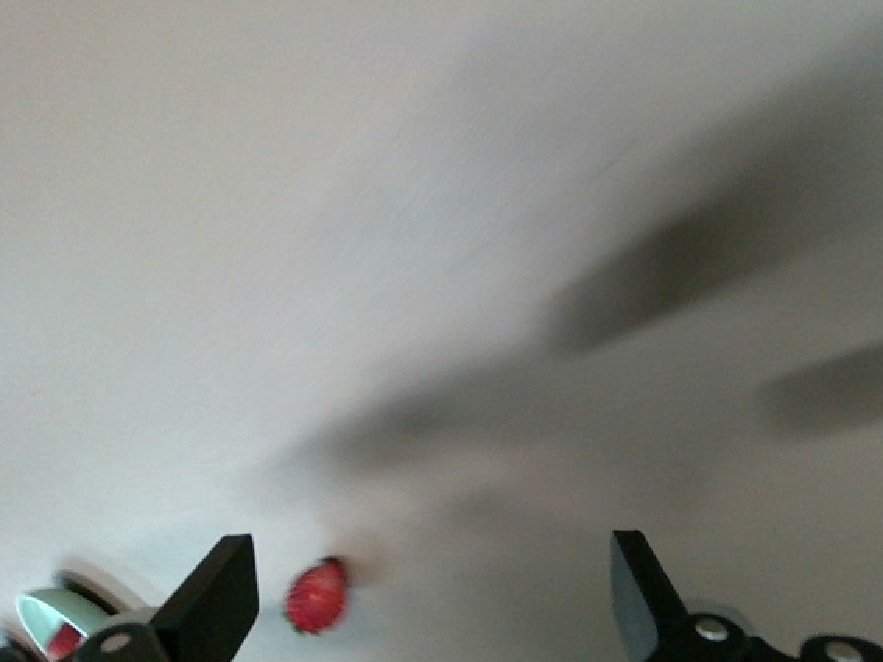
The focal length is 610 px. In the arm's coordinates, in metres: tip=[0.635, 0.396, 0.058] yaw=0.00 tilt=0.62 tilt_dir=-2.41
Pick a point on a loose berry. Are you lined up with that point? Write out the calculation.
Loose berry: pixel (316, 597)
Spot straight below the gripper: (521, 418)
Error right in the image ≈ -0.101 m
Error up in the image ≈ -0.141 m
Image right, in the arm's axes = (cos(yaw), sin(yaw)) = (cos(0.00), sin(0.00)) = (1.000, 0.000)
Image up, in the arm's axes = (-sin(yaw), cos(yaw)) = (0.000, 1.000)
Move = error right × image right + error up × image up = -0.101 × (1.000, 0.000) + (-0.141) × (0.000, 1.000) = (-0.101, -0.141) m
New position = tip + move = (0.635, 0.396) + (-0.101, -0.141) = (0.534, 0.255) m
Length of the move = √((-0.101)² + (-0.141)²) = 0.173 m
Lined up (within 0.02 m)? 0.173 ≥ 0.02, so no
